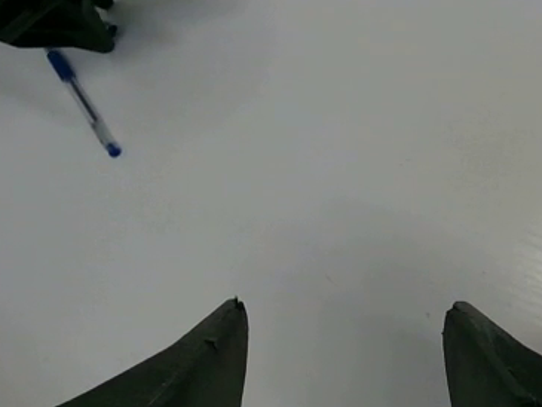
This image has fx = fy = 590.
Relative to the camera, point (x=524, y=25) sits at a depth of thirteen inches.
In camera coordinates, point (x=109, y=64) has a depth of nineteen inches.
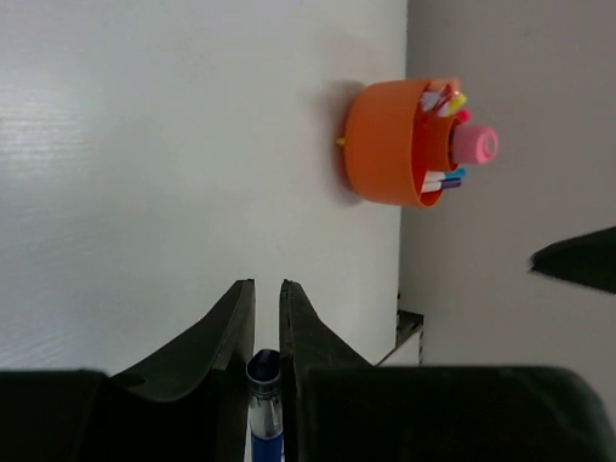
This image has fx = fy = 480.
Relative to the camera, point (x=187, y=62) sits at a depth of fourteen inches.
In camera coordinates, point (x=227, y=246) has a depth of sixteen inches.
